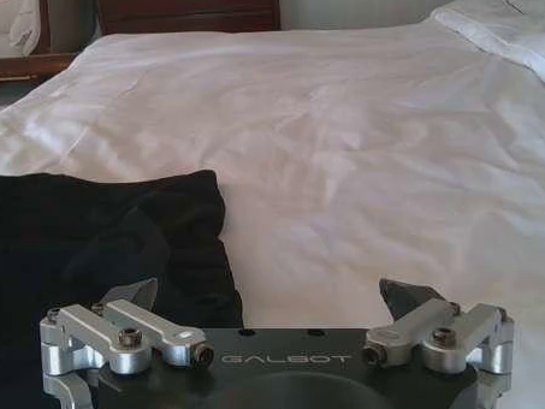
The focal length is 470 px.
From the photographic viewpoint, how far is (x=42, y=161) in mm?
680

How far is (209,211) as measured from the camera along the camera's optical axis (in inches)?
19.74

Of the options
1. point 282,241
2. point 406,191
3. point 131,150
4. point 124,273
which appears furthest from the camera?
point 131,150

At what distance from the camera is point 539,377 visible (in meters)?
0.337

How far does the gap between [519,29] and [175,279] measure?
1059 mm

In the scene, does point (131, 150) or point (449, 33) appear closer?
point (131, 150)

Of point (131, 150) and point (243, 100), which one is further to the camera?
point (243, 100)

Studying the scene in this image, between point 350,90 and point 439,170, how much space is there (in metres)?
0.302

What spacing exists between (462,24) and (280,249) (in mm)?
1088

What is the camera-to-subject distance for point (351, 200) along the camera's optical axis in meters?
0.559

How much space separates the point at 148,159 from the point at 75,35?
274.7cm

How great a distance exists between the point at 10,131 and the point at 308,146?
1.879ft

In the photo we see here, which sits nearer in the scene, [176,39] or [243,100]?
[243,100]

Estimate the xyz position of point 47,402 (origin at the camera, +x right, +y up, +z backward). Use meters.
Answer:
(-0.157, -0.138, -0.325)

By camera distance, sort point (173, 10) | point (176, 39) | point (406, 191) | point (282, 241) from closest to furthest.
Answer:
point (282, 241) < point (406, 191) < point (176, 39) < point (173, 10)

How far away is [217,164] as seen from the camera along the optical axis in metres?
0.653

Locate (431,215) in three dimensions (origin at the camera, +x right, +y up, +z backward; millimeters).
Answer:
(176, -12, -533)

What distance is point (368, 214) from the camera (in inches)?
21.18

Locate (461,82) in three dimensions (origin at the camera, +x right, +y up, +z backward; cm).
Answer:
(34.5, 22.4, -86.9)

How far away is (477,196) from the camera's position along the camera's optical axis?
22.11 inches

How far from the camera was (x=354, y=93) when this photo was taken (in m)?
0.836

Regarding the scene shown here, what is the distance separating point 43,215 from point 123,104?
0.412 m

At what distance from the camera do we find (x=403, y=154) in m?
0.643
